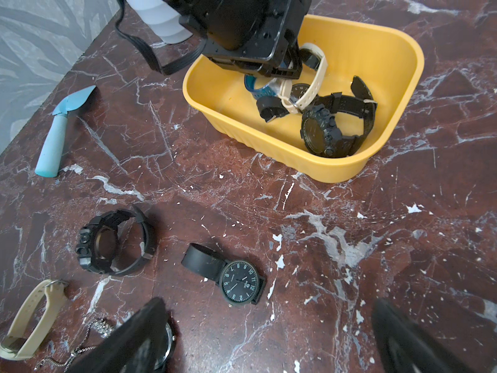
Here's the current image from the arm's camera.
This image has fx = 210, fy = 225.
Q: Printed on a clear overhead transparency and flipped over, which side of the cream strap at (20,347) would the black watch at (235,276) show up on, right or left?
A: Left.
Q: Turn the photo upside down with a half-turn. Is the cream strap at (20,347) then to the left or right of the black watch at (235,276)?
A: Right.
